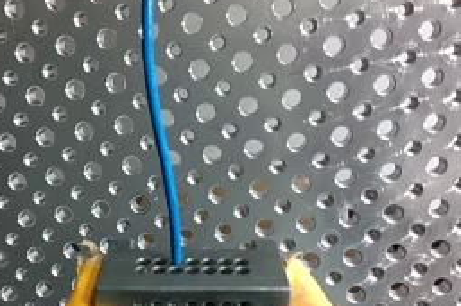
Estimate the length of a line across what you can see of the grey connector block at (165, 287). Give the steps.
Real size ≈ 4.0 cm
Edge pixels: (97, 287), (287, 287)
Size in pixels = 287 − 97 = 190 px
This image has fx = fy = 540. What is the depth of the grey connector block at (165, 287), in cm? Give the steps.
Depth = focal length × real size / size in pixels = 540 × 4.0 / 190 = 11.4 cm
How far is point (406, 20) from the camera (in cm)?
23.3
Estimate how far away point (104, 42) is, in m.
0.25
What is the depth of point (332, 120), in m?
0.25
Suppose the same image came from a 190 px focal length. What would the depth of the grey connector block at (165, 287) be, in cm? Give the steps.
Depth = focal length × real size / size in pixels = 190 × 4.0 / 190 = 4.0 cm
